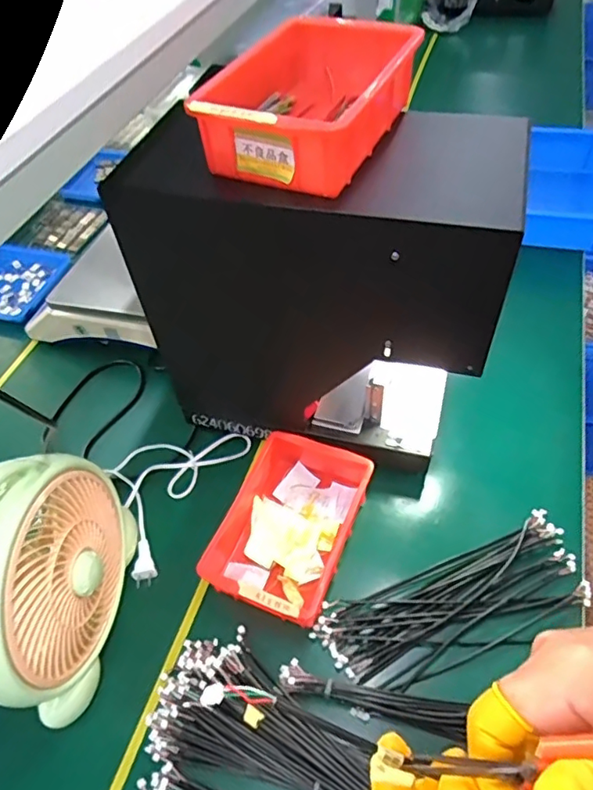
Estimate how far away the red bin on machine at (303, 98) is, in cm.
46.4
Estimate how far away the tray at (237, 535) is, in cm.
62.0
